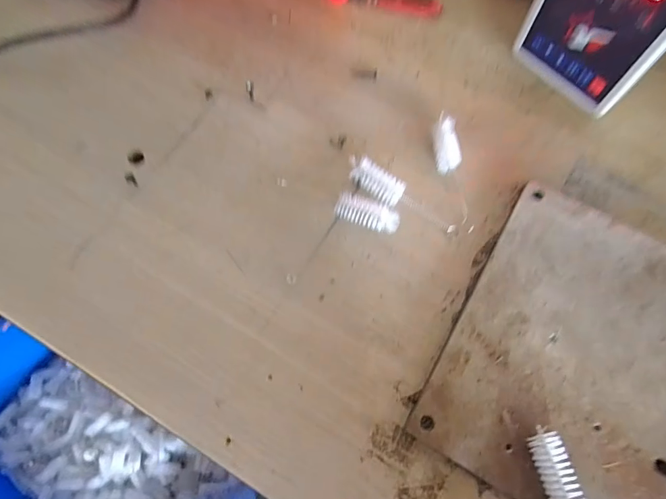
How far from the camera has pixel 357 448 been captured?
27.8 cm

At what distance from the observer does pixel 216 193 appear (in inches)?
13.79

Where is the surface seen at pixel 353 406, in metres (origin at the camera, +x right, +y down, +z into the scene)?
(0.016, 0.111, 0.287)

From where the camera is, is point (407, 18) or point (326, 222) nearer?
point (326, 222)

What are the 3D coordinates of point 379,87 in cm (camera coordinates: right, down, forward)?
(4.5, -15.2, 37.8)

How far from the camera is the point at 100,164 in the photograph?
36.4cm

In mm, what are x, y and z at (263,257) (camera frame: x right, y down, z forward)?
(-54, 6, 326)

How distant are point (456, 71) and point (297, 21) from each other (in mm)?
167

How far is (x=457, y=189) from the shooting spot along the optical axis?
0.339 meters

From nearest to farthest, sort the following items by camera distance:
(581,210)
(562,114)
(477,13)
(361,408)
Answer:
(361,408)
(581,210)
(562,114)
(477,13)

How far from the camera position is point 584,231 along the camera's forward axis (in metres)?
0.311

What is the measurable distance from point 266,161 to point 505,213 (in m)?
0.209

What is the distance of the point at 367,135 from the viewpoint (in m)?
0.360

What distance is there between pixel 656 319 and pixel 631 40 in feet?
0.696

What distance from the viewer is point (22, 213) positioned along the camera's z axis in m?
0.350

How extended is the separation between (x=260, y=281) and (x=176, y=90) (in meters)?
0.204

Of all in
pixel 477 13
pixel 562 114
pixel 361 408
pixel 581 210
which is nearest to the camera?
pixel 361 408

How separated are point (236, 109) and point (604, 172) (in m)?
0.335

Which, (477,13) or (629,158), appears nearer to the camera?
(629,158)

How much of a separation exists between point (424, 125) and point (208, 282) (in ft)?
0.751

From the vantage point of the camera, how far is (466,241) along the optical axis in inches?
12.77

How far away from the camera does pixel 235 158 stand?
36.2 cm

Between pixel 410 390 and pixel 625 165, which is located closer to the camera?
pixel 410 390
